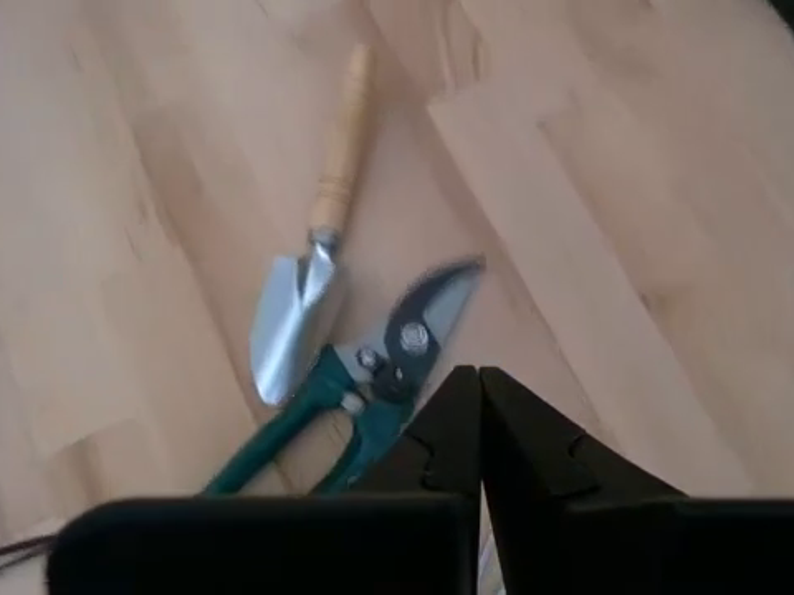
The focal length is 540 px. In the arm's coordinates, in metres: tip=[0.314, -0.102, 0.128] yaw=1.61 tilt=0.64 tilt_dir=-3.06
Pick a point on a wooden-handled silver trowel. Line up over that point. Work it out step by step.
Wooden-handled silver trowel: at (300, 299)
Going straight down, the gripper lands at: (465, 430)
Error right in the picture ≈ -0.075 m
Error up in the picture ≈ 0.058 m
Picture right, in the arm's axes = (cos(yaw), sin(yaw)) = (cos(1.61), sin(1.61)) = (-0.039, 0.999)
Picture up, in the arm's axes = (-sin(yaw), cos(yaw)) = (-0.999, -0.039)
Move = error right × picture right + error up × picture up = -0.075 × (-0.039, 0.999) + 0.058 × (-0.999, -0.039) = (-0.055, -0.077) m
New position = tip + move = (0.314, -0.102) + (-0.055, -0.077) = (0.259, -0.179) m
Length of the move = √((-0.055)² + (-0.077)²) = 0.095 m
Already lined up (within 0.02 m)? 0.095 ≥ 0.02, so no
